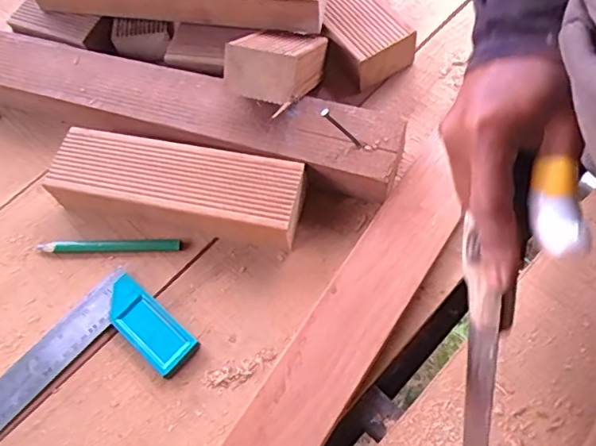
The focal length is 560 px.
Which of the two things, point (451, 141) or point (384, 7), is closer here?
point (451, 141)

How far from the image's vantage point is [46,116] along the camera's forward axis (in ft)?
1.78

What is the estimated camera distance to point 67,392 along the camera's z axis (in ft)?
1.49

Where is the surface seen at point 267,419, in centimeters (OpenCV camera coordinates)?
(-2.3, 14.9, 42.2)

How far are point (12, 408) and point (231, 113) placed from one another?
0.31 metres

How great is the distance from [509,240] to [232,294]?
0.26 meters

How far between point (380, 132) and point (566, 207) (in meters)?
0.22

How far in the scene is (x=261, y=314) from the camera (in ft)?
1.56

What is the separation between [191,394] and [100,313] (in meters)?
0.11

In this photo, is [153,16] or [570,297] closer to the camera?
[570,297]

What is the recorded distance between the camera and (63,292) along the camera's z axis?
499mm

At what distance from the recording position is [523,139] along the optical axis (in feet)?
1.01

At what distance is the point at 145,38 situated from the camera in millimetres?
554

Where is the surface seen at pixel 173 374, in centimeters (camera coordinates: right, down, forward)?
(-10.2, 12.4, 45.5)

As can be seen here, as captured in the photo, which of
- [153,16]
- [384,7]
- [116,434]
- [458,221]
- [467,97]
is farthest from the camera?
[384,7]

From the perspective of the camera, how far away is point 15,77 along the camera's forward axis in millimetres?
546

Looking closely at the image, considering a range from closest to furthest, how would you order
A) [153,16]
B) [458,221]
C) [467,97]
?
[467,97], [458,221], [153,16]

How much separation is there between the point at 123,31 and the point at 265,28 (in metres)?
0.14

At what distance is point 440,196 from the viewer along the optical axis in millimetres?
496

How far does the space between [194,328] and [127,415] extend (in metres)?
0.09

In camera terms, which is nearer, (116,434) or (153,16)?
(116,434)

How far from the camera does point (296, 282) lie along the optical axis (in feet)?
1.59

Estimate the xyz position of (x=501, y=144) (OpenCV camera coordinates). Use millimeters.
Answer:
(112, -43, 305)
